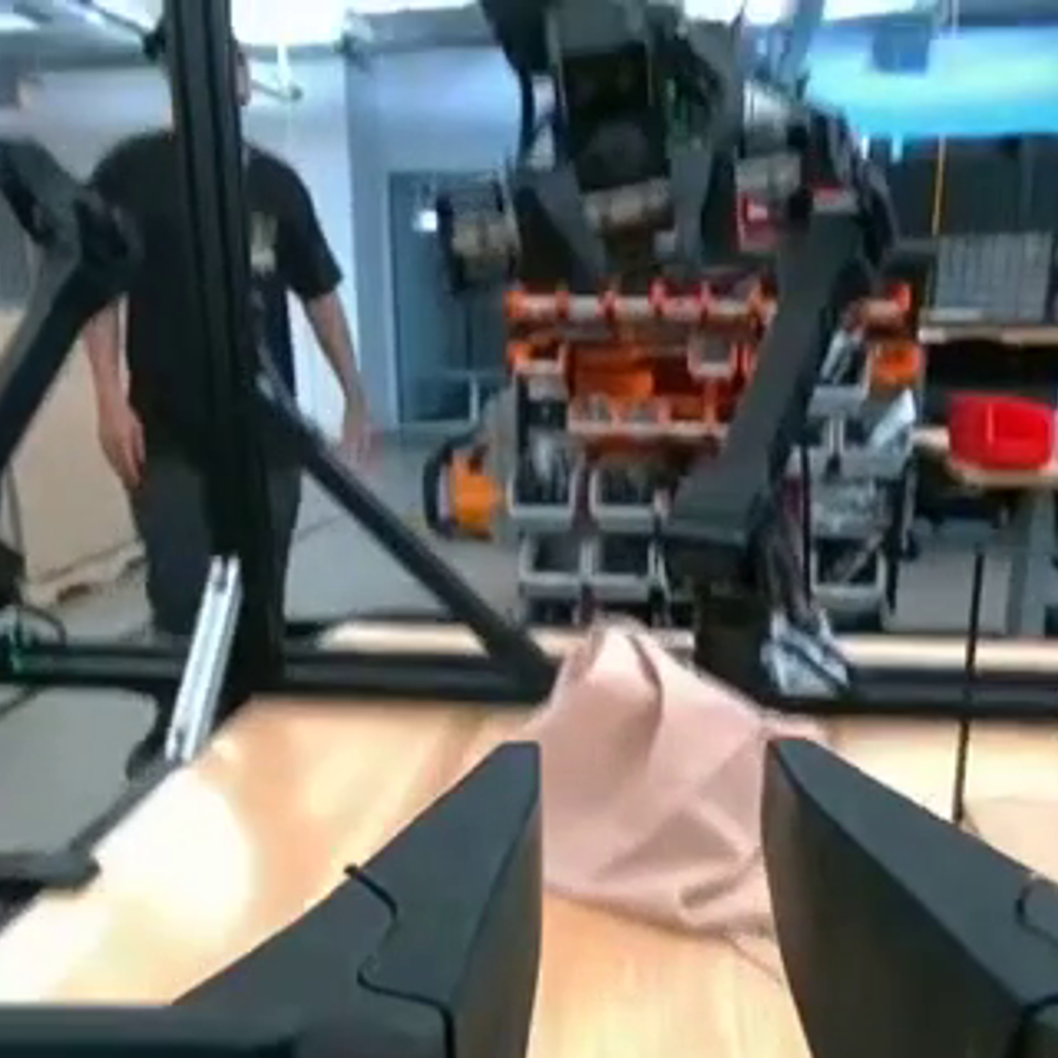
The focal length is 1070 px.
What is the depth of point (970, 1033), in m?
0.063
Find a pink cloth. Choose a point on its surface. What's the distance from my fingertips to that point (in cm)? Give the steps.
Where the fingertips would meet: at (650, 780), depth: about 10.9 cm
Pink cloth: at (649, 732), depth: about 54.3 cm
Forward = object depth - fingertip depth = 54.3 - 10.9 = 43.4 cm
Right of the fingertips: about 4.2 cm
Down from the fingertips: about 4.9 cm
Distance = sqrt(forward^2 + right^2 + down^2) = sqrt(43.4^2 + 4.2^2 + 4.9^2) = 43.9 cm
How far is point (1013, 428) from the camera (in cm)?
220.6
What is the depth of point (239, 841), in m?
0.592
